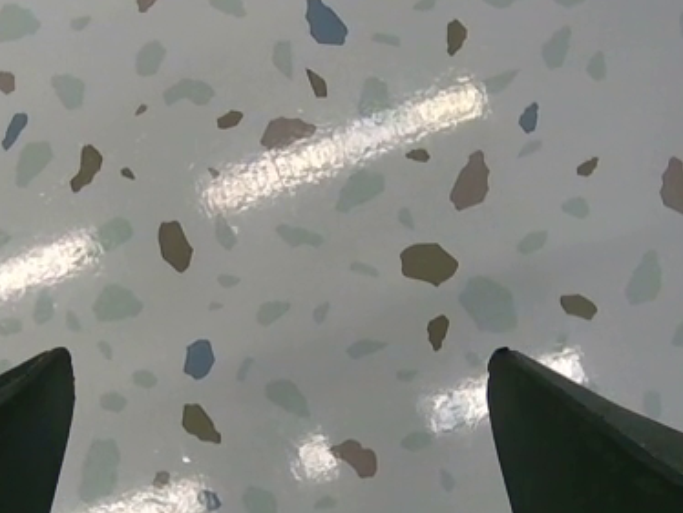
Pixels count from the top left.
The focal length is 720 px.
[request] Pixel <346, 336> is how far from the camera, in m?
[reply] 0.277
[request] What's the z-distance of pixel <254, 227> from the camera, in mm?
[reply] 278
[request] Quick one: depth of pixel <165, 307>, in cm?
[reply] 27.9
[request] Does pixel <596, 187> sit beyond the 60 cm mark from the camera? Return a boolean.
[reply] false
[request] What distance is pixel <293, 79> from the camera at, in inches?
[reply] 10.9
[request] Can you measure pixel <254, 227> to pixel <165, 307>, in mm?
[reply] 48
